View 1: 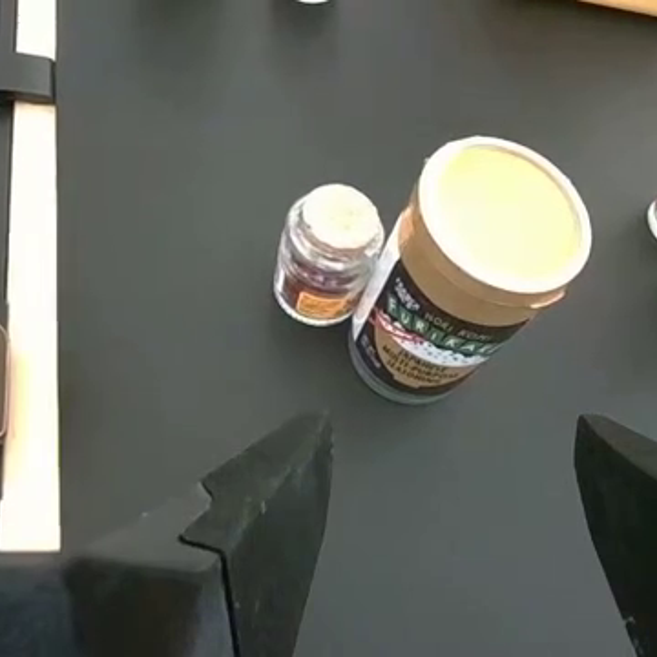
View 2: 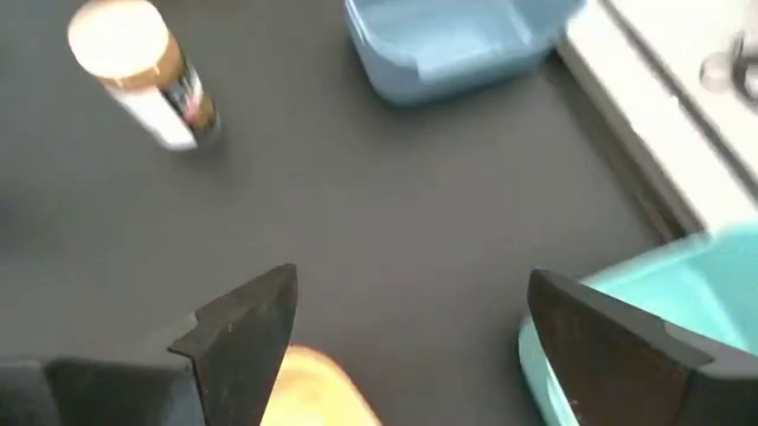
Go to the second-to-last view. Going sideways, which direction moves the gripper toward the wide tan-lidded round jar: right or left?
right
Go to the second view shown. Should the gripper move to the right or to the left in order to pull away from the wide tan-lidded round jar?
right
